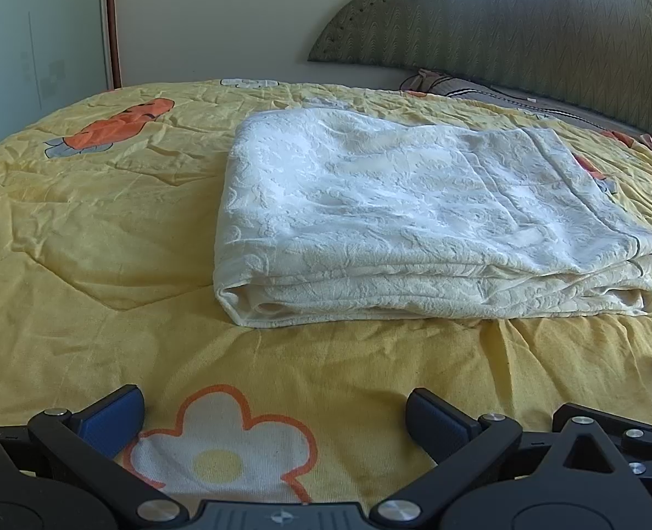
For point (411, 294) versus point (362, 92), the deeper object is point (362, 92).
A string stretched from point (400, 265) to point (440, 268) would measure 18 mm.
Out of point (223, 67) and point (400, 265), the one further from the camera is point (223, 67).
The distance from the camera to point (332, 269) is 160 mm.
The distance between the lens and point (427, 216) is 229 mm.
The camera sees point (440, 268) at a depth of 166 mm.
